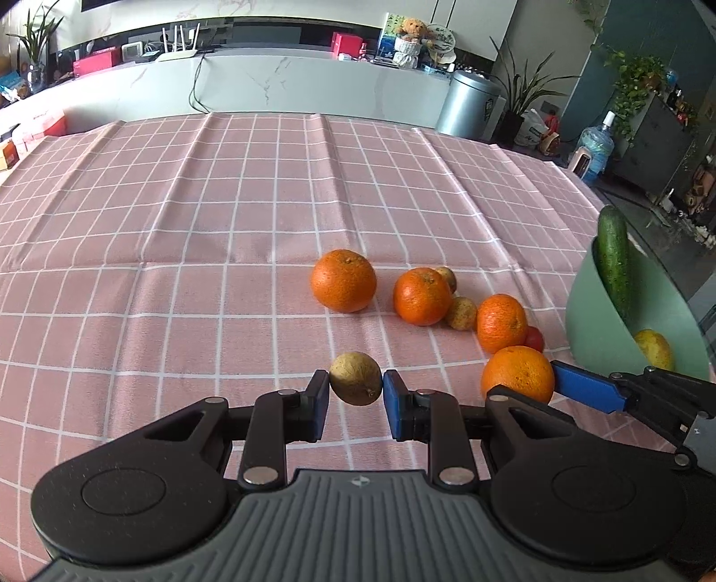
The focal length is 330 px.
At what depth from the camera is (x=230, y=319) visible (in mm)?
223

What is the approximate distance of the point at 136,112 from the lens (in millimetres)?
1198

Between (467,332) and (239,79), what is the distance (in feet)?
5.284

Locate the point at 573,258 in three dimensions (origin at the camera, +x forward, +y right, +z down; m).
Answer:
(0.375, 0.284, -0.053)

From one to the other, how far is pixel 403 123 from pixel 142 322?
177.6 centimetres

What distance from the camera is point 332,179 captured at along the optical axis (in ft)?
1.169

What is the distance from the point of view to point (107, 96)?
41.81 inches

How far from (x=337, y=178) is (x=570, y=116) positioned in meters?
2.639

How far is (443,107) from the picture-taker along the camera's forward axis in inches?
59.16

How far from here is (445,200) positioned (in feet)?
1.269

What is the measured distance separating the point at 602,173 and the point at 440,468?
3.098 m

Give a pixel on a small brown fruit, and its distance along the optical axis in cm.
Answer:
(356, 378), 14.2 cm

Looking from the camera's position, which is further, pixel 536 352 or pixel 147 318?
pixel 147 318

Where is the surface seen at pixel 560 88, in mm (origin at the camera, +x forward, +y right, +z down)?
(1752, 1466, -1538)

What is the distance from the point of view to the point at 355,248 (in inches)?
11.38

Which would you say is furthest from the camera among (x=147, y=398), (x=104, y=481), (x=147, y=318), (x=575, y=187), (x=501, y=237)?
(x=575, y=187)

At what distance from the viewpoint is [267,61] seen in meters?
1.229

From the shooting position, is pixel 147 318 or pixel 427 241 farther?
pixel 427 241
